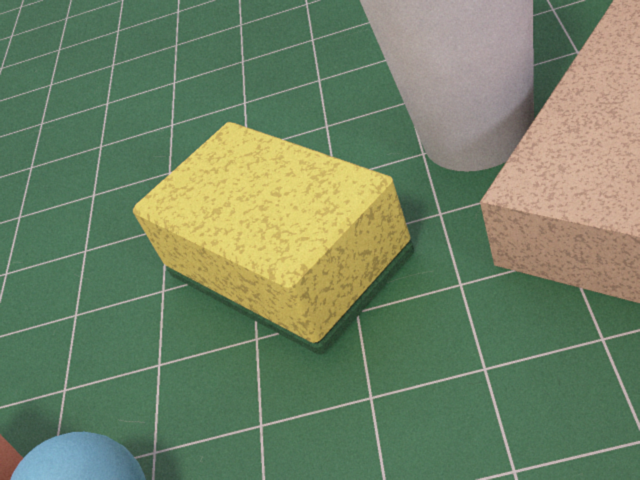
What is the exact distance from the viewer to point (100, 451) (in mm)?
266

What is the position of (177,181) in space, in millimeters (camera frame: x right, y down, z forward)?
(-55, -23, 345)

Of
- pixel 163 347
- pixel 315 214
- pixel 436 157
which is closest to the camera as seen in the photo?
pixel 315 214

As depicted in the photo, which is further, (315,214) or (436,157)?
(436,157)

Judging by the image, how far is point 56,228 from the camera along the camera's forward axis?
414mm

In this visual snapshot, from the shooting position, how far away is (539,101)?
1.241 feet

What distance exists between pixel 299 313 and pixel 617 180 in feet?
0.368

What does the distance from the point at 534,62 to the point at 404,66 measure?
97 millimetres

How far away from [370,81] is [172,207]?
0.445ft

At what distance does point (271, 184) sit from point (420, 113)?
66 mm

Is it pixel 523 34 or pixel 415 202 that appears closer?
pixel 523 34

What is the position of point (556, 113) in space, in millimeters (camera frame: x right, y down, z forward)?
(84, -45, 318)

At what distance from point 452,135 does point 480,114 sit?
0.60 inches

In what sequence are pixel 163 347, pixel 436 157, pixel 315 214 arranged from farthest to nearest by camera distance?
1. pixel 436 157
2. pixel 163 347
3. pixel 315 214

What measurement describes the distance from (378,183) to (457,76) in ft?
0.164

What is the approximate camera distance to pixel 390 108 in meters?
0.405

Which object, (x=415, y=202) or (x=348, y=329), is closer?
(x=348, y=329)

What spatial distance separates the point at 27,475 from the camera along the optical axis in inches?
10.24

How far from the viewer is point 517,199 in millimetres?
294

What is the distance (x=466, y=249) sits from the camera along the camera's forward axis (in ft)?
1.086

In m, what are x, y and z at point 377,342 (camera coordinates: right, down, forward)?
(0.020, 0.036, 0.312)

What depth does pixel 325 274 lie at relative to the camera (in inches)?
11.83

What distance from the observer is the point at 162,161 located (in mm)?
428
